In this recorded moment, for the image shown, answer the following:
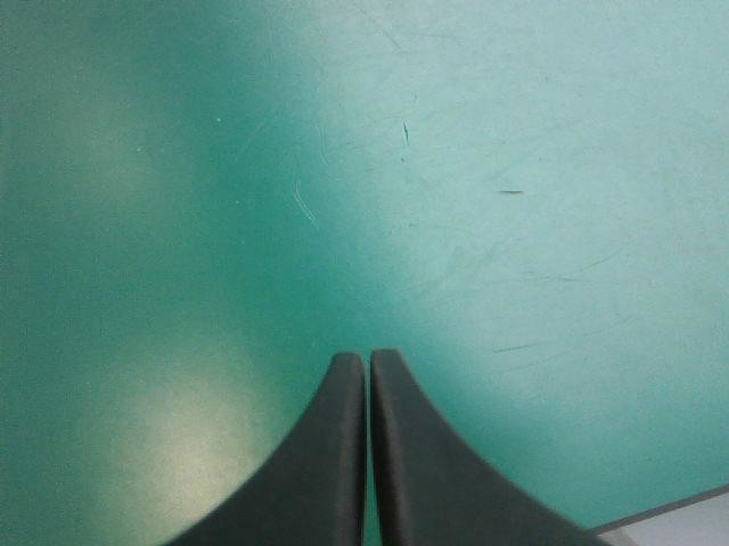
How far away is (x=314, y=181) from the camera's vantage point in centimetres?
24.0

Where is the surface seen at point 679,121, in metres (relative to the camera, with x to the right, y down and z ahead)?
(0.126, -0.049, 0.225)

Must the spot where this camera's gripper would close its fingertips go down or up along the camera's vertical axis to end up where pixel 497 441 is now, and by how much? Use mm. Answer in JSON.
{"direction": "down", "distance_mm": 42}

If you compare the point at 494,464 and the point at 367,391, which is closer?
the point at 367,391

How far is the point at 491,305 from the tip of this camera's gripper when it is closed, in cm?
11.3

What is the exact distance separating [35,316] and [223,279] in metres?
0.084

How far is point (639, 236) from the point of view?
219 mm

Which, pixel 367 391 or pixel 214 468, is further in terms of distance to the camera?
pixel 214 468

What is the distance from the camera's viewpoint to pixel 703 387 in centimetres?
20.6

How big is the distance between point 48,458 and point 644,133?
27.4 cm

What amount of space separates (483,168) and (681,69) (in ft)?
0.288

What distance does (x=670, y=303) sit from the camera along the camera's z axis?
0.699ft

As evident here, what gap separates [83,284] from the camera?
24.4 cm

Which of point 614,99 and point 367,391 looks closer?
point 367,391

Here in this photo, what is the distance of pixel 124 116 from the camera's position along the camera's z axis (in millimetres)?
257

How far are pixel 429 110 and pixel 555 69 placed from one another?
54 millimetres

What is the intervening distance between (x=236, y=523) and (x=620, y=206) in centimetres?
20.2

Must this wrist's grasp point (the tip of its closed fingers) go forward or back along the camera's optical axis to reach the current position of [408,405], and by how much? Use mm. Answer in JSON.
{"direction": "back", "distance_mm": 28}

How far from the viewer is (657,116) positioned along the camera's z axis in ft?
0.744

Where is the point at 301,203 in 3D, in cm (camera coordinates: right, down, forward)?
(-2.5, -1.8, 23.8)

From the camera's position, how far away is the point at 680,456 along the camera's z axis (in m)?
0.203

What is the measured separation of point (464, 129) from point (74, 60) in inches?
7.20

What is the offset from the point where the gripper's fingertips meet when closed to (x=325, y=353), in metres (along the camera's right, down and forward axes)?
(-0.016, 0.012, 0.106)

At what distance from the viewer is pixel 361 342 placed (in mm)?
225

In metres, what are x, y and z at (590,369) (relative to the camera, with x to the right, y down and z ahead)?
(0.086, 0.047, 0.212)
